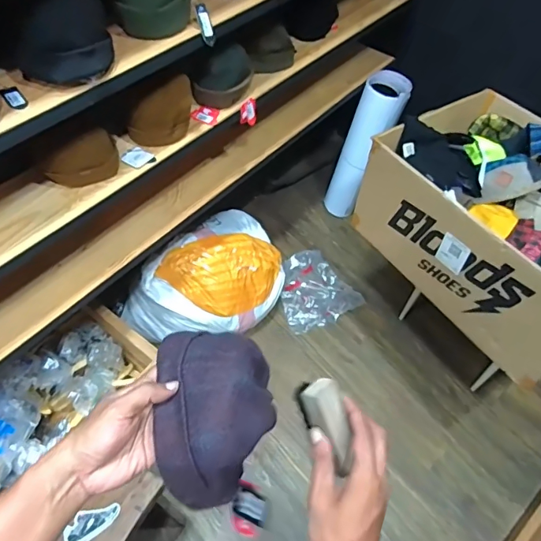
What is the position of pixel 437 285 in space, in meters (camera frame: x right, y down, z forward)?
(0.455, 0.042, 1.240)

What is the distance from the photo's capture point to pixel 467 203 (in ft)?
3.940

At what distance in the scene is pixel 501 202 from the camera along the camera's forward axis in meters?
1.200

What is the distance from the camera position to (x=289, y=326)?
172.5 cm

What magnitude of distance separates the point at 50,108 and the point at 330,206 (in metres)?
1.442

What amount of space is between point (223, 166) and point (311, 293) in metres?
0.681

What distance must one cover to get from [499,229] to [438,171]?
228 millimetres

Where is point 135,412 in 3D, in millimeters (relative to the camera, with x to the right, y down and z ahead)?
(-127, 134, 429)

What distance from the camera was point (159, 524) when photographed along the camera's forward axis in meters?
1.306

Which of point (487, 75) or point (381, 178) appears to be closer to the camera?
point (381, 178)

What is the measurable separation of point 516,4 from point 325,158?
0.960 meters

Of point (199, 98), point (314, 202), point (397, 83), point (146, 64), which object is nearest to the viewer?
point (146, 64)

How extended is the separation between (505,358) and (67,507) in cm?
108.1

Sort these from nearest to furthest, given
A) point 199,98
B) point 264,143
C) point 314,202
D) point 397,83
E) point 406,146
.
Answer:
point 199,98 → point 406,146 → point 264,143 → point 397,83 → point 314,202

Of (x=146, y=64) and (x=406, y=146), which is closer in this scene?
(x=146, y=64)

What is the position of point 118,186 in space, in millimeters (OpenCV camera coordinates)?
(-320, -177, 960)

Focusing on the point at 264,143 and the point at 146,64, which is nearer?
the point at 146,64

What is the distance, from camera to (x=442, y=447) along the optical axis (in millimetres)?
1500

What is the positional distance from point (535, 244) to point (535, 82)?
0.561 meters

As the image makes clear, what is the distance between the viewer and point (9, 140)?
0.701 metres

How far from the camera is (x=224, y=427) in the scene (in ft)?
1.426

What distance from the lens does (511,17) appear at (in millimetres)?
1387

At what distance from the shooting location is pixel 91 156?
0.919 meters
